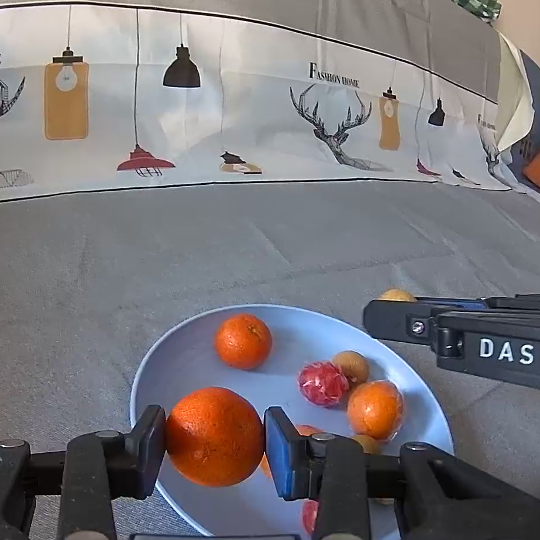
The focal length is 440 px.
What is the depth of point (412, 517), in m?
0.07
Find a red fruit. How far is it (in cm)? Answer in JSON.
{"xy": [323, 383], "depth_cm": 26.8}
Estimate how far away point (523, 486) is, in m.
0.24
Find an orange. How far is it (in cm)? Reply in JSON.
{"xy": [213, 434], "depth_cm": 13.2}
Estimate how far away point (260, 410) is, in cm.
26.9
